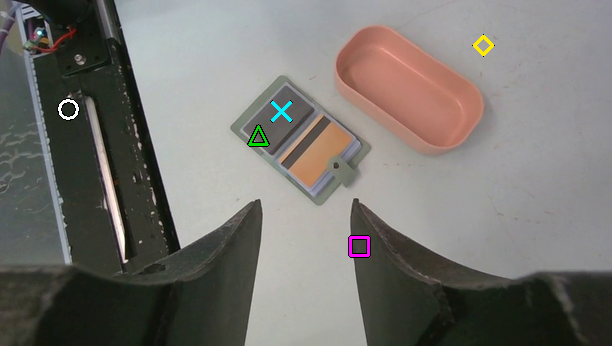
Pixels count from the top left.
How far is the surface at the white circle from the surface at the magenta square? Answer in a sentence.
Between the surface at the white circle and the surface at the magenta square, the distance is 483 mm.
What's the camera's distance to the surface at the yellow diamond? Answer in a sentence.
The distance between the lens and the surface at the yellow diamond is 439 mm.
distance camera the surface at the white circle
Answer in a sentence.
Looking through the camera, the surface at the white circle is about 429 mm away.
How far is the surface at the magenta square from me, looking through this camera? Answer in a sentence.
From where the picture was taken, the surface at the magenta square is about 121 mm away.
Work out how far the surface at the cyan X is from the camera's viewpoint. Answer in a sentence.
The surface at the cyan X sits 418 mm from the camera.
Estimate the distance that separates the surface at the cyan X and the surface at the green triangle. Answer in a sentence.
The vector from the surface at the cyan X to the surface at the green triangle has a length of 46 mm.
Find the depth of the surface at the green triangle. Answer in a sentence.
The distance from the camera to the surface at the green triangle is 410 mm.
